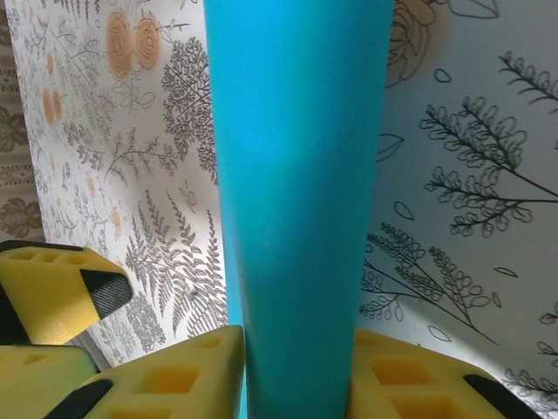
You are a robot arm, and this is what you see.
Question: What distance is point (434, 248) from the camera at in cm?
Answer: 9.5

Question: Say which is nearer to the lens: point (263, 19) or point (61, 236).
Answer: point (263, 19)

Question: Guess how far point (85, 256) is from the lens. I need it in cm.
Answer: 17.3

